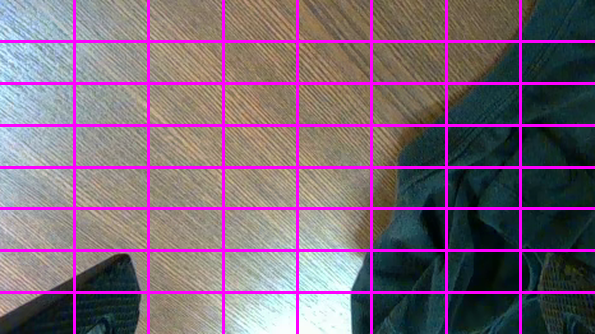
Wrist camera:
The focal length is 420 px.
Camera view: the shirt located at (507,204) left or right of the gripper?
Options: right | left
right
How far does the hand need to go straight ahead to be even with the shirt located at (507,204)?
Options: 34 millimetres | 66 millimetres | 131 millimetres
131 millimetres
